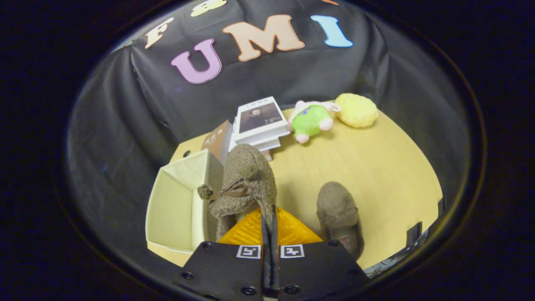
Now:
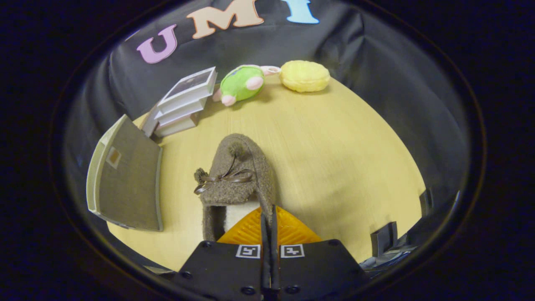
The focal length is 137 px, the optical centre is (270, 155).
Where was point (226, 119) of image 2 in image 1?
[302, 155]
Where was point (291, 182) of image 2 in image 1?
[363, 206]
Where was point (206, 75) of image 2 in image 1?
[272, 108]
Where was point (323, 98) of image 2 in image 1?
[373, 131]
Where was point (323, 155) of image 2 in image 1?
[381, 184]
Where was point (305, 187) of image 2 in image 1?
[371, 208]
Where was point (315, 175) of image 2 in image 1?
[377, 199]
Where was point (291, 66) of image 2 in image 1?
[347, 103]
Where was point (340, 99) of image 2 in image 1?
[385, 132]
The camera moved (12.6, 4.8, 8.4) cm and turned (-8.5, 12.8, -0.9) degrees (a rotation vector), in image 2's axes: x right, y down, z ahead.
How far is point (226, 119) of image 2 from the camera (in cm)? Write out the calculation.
In image 1: (302, 155)
Lens distortion: too large to triangulate
Depth ~ 35.5 cm
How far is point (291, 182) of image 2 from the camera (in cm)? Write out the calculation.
In image 1: (363, 206)
Lens distortion: too large to triangulate
Depth ~ 24.5 cm
